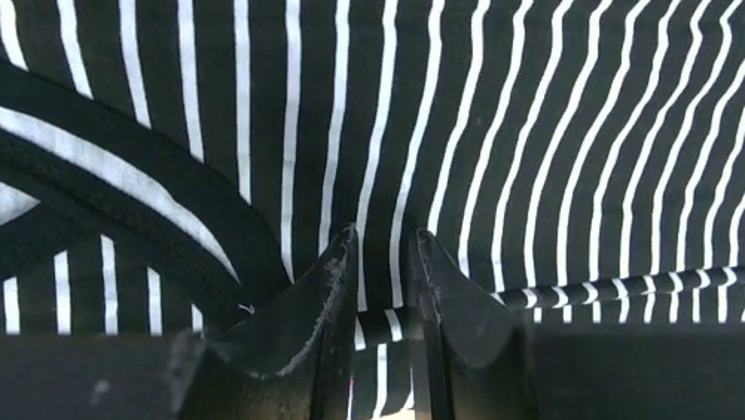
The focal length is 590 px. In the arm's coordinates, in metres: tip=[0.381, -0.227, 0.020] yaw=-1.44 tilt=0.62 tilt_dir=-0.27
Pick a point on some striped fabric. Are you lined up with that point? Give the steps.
Striped fabric: at (567, 46)
Where the gripper would land if lowered straight down: (380, 232)
Error right in the picture ≈ 0.053 m
Error up in the picture ≈ 0.047 m
Picture right, in the arm's axes = (cos(yaw), sin(yaw)) = (cos(-1.44), sin(-1.44)) = (0.130, -0.991)
Picture up, in the arm's axes = (-sin(yaw), cos(yaw)) = (0.991, 0.130)
Move = error right × picture right + error up × picture up = 0.053 × (0.130, -0.991) + 0.047 × (0.991, 0.130) = (0.053, -0.046) m
Goal = tip + move = (0.381, -0.227) + (0.053, -0.046) = (0.434, -0.273) m
Distance to move = √(0.053² + (-0.046)²) = 0.070 m
Lined up (within 0.02 m)? 0.070 ≥ 0.02, so no
